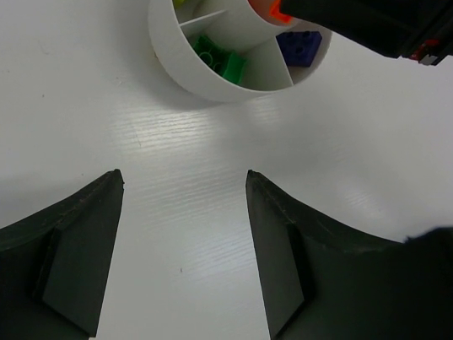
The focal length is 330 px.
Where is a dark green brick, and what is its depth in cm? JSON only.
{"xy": [220, 62], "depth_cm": 29.6}
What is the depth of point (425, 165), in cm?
45.8
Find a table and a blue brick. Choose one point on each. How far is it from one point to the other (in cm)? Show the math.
Table: at (27, 104), depth ≈ 27.9 cm
Blue brick: at (300, 45), depth ≈ 28.4 cm
Offset in the image plane ≈ 23.9 cm
Depth offset = 28.4 − 27.9 = 0.5 cm
Distance = √(offset in the image plane² + depth offset²) = √(23.9² + 0.5²) = 23.9 cm
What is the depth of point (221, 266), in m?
0.339
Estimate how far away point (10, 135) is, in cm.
27.4
